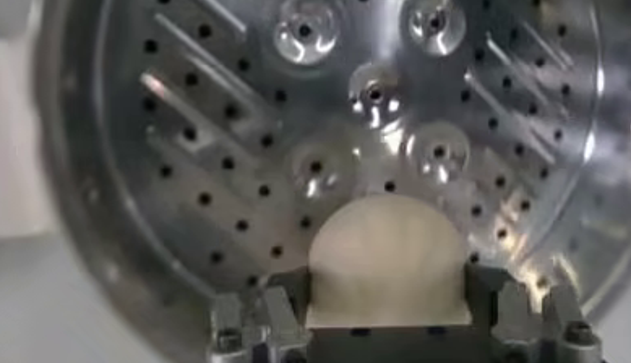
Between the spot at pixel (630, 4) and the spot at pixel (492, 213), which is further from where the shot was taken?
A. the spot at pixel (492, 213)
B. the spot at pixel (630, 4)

A. the spot at pixel (492, 213)

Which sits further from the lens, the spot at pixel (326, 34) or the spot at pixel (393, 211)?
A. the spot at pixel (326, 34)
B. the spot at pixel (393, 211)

A. the spot at pixel (326, 34)

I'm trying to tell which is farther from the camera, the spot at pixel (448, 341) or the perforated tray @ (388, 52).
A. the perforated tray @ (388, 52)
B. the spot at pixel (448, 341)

A. the perforated tray @ (388, 52)

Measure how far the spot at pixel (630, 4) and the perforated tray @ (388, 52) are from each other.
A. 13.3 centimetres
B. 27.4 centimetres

A. 13.3 centimetres

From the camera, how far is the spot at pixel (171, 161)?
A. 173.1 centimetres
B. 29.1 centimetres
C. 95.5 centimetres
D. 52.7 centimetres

B. 29.1 centimetres

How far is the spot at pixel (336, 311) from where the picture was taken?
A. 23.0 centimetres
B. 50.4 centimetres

A. 23.0 centimetres

